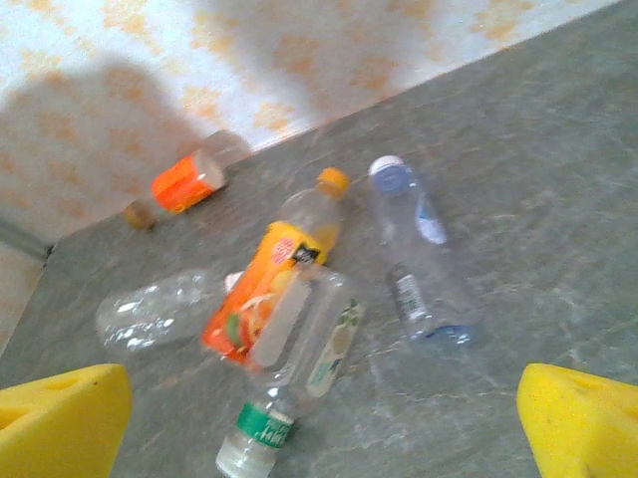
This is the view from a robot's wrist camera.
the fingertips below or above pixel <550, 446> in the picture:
Above.
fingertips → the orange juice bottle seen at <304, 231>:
26 cm.
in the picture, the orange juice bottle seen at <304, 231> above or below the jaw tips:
Above.
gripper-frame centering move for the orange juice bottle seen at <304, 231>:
Left: 2 cm and down: 8 cm.
